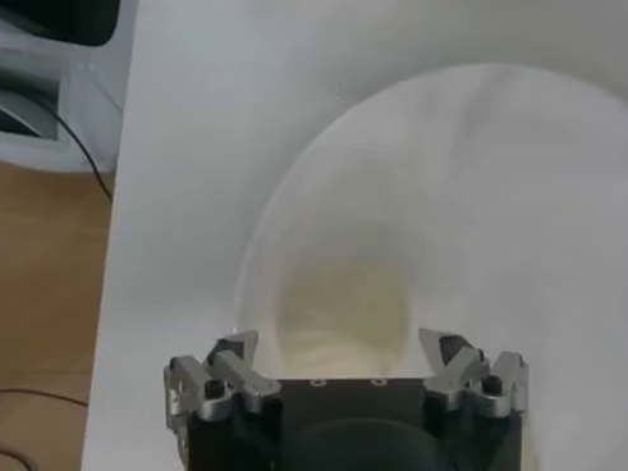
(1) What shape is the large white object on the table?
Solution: It looks round, with a curved edge.
(2) Less than 8 inches from the camera: is that where the spot at <339, 306> is? (Y/N)
Solution: N
(3) Depth reading at the spot at <152, 283>? [inches] A rough figure will do. Leave out the unit.
Solution: 10
(4) Judging from the image, how far is the spot at <339, 306> from the spot at <564, 174>? [inches] A rough figure will do. Leave out the unit.
Solution: 7
(5) Which of these two is further from the camera: the spot at <47, 21>, the spot at <436, 316>?
Solution: spot at <47, 21>
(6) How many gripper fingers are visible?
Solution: There are two gripper fingers visible.
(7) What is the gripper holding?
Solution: Nothing that can be seen.
